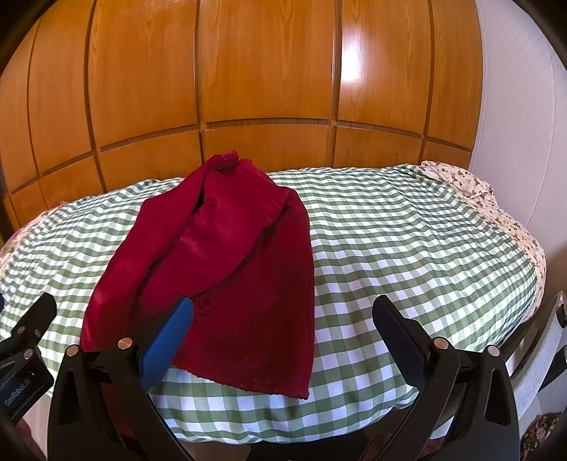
Say the depth of the spot at pixel (196, 209). A rough figure will do.
That's 298 mm.
depth check: the spot at pixel (190, 349) vs the spot at pixel (243, 289), which is farther
The spot at pixel (243, 289) is more distant.
From the camera, how far is the spot at pixel (333, 284)? A rough figure will do.
Estimated at 256 mm.
The spot at pixel (396, 243) is less than 170 mm from camera, true?
No
Could you estimate how far the spot at pixel (132, 330) is from the camera? A rough figure will do.
148 mm, roughly.
i need the depth for the spot at pixel (281, 235)
A rough figure will do.
Maybe 313 mm.
What's the straight distance from the spot at pixel (281, 235) over to the spot at pixel (243, 289)? A rough figure will do.
It comes to 108 mm.
